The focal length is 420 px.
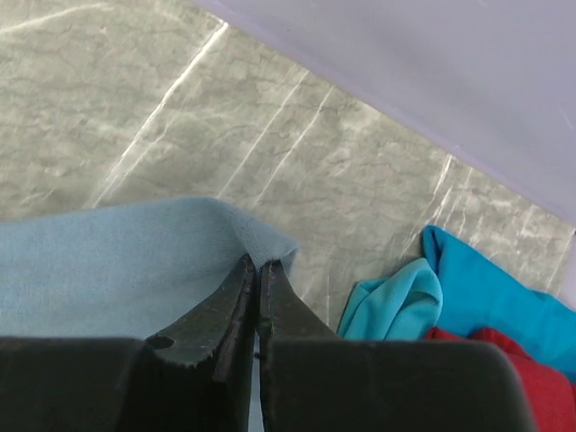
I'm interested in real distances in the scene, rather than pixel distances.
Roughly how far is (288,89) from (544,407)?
0.713 feet

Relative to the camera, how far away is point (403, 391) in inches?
1.24

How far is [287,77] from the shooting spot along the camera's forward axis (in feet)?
0.673

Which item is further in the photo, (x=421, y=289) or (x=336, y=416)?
(x=421, y=289)

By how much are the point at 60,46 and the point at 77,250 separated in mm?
78

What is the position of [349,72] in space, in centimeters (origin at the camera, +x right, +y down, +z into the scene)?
(3.1, -7.3, 21.4)

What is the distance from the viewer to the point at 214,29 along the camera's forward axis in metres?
0.185

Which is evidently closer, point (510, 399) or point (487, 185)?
point (510, 399)

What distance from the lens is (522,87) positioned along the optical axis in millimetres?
182

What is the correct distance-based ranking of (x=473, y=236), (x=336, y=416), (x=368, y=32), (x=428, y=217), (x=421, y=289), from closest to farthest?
(x=336, y=416), (x=368, y=32), (x=421, y=289), (x=428, y=217), (x=473, y=236)

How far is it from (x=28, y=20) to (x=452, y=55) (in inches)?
6.47

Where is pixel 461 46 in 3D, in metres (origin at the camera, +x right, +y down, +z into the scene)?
(0.068, -0.067, 0.166)

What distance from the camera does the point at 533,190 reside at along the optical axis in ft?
1.001

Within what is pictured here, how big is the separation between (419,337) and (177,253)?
0.129 m

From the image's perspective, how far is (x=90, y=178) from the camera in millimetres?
165

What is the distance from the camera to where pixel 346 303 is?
23.6 centimetres

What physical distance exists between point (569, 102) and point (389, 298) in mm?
119

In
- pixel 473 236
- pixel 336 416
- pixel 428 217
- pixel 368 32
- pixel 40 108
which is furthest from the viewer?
pixel 473 236

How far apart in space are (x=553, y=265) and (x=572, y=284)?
4.5 centimetres

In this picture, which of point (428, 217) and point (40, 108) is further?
point (428, 217)

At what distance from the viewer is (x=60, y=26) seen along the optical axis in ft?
0.508

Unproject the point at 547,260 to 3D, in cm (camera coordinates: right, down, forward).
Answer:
(20.3, 3.5, 33.4)

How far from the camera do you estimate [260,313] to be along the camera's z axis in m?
0.094
